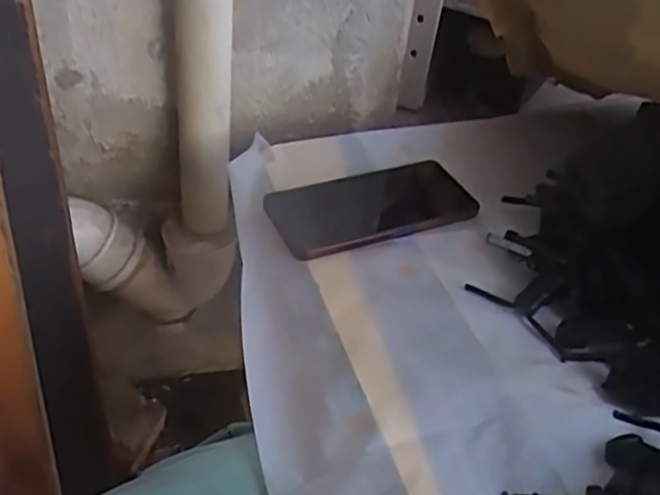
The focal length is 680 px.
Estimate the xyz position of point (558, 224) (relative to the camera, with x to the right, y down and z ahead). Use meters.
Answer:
(0.180, -0.018, 0.534)

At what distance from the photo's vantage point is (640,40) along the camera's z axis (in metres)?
0.403

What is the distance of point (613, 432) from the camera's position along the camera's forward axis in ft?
1.308

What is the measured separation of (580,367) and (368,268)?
15.8 centimetres

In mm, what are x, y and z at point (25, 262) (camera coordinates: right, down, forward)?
(-279, 14, 632)

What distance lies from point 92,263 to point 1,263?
0.319 ft

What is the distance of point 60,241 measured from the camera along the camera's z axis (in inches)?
24.17

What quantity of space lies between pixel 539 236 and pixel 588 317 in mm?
95

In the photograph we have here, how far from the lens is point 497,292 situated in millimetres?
486

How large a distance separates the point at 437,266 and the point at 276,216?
129 millimetres

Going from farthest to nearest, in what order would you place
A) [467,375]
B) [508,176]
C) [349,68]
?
1. [349,68]
2. [508,176]
3. [467,375]

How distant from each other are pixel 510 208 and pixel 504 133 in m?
0.139

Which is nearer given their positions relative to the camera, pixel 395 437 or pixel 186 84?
pixel 395 437

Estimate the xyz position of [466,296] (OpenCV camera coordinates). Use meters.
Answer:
(0.098, 0.035, 0.488)

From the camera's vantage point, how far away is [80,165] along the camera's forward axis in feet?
2.316

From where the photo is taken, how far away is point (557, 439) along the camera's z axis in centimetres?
39.0

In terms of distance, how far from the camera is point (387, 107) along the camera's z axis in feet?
2.412

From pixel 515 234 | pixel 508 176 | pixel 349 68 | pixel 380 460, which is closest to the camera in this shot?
pixel 380 460

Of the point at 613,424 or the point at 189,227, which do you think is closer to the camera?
the point at 613,424

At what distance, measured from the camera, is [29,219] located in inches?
24.08

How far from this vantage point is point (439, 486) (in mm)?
371

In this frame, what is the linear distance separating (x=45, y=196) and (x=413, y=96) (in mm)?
401

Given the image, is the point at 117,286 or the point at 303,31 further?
the point at 117,286
